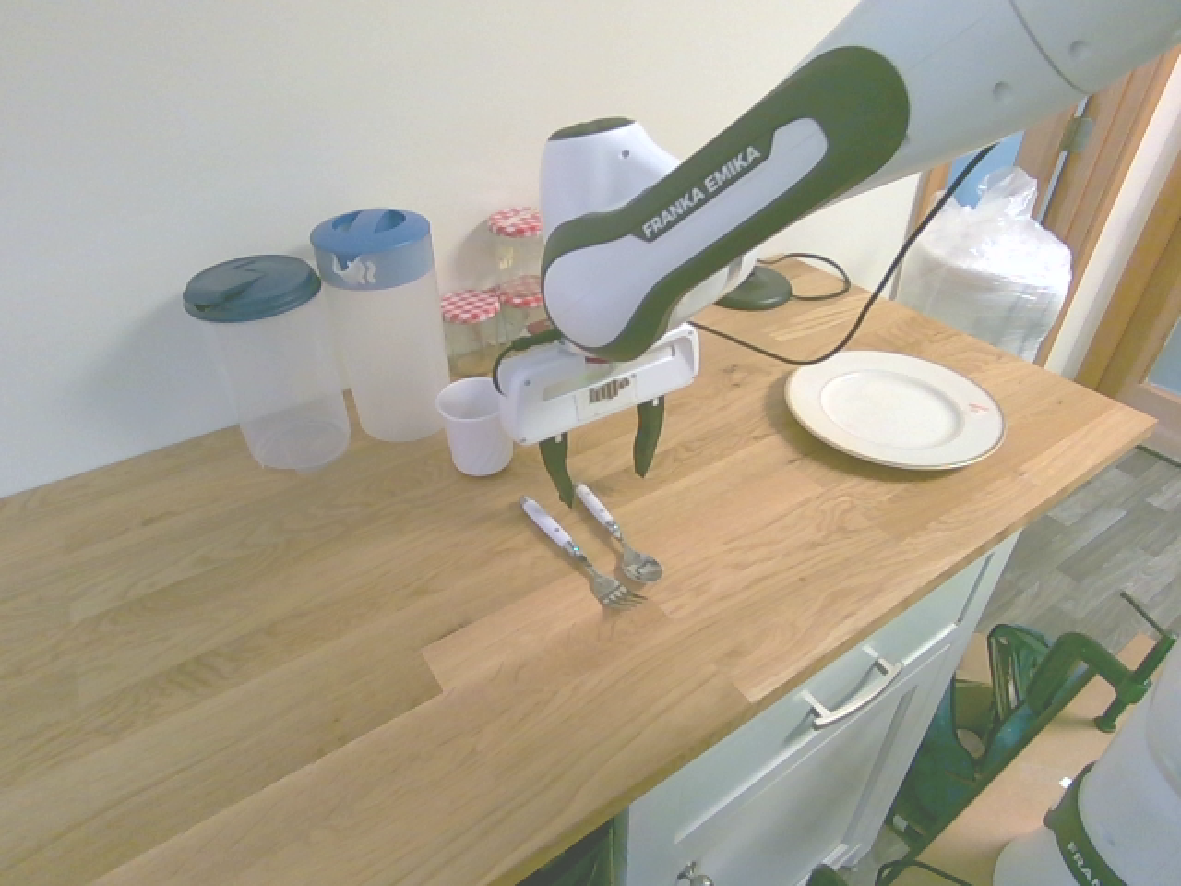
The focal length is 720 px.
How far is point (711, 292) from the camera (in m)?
0.497
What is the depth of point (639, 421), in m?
0.718
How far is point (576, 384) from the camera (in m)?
0.636
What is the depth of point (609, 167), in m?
0.522
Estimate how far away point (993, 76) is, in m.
0.324
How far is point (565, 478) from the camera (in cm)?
69.1
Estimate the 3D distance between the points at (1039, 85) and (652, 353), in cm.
37.8
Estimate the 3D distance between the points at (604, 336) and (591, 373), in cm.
17.7
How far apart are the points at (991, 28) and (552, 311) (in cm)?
27.5
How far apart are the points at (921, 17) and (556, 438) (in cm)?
42.5
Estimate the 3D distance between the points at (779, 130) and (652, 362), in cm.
32.5
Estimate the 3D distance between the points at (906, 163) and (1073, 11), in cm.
8.2
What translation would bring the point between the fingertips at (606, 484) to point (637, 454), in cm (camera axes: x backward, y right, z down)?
-0.6, 3.3, -3.0
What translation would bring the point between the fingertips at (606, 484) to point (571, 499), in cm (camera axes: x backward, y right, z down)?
3.1, -3.5, 1.3
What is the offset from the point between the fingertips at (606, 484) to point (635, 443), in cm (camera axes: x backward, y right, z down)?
-0.1, 3.0, -4.2
